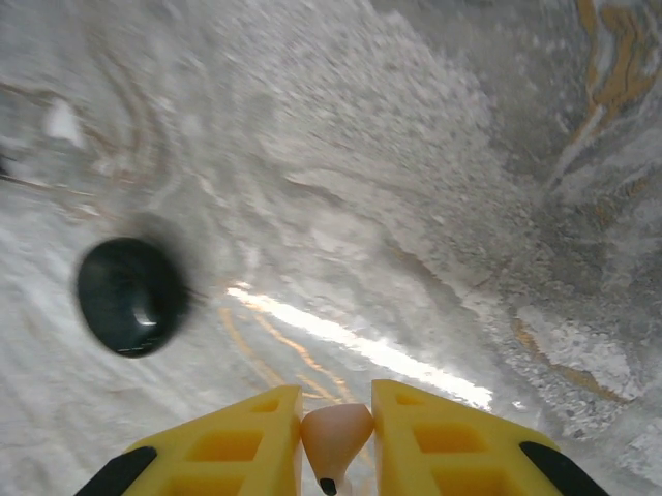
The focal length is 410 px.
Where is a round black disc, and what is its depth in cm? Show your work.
Pixel: (131, 289)
Edges: (88, 253), (171, 336)
Apparent size = √((171 - 88)² + (336 - 253)²) = 117 px
Real size ≈ 4.5 cm
Distance from the camera = focal length · real size / apparent size = 410 · 4.5 / 117 = 15.8 cm
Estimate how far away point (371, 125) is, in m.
0.12
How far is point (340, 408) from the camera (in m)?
0.09
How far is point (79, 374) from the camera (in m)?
0.21
